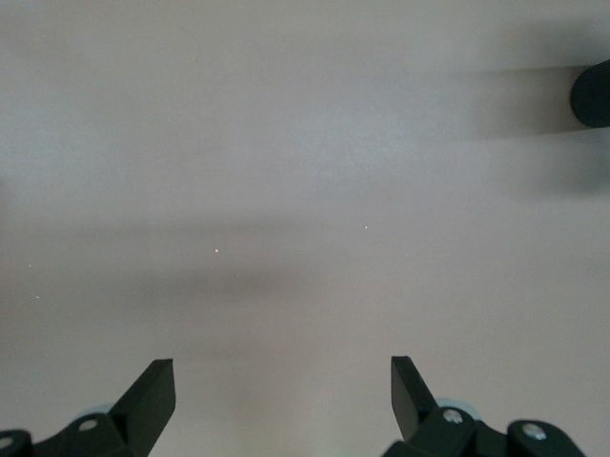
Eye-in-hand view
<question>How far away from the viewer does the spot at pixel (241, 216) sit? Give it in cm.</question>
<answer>59.1 cm.</answer>
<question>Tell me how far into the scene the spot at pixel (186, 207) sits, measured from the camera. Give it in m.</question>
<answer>0.590 m.</answer>
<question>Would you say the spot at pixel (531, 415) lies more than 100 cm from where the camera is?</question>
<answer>Nope.</answer>
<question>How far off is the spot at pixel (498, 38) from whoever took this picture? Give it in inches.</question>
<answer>21.6 in.</answer>
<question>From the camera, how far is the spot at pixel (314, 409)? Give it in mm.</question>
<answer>642 mm.</answer>
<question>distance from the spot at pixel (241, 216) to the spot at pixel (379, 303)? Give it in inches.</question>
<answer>10.5 in.</answer>
